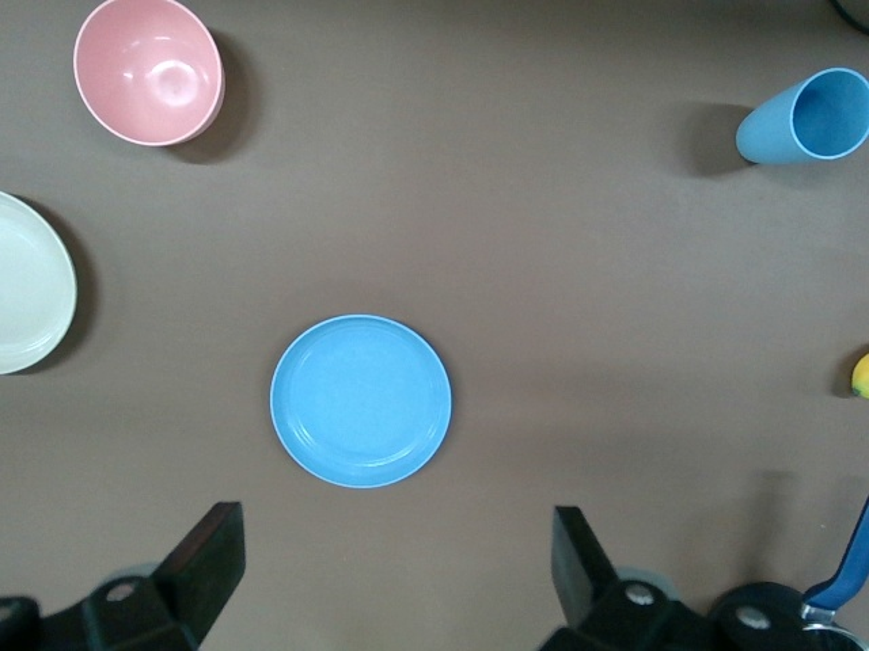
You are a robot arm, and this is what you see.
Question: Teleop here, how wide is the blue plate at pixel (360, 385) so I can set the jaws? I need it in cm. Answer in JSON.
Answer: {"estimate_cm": 20.1}

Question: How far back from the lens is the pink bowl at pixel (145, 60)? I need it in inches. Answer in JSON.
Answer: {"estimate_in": 20.4}

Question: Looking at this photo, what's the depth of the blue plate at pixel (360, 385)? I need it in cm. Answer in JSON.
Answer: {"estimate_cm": 59.6}

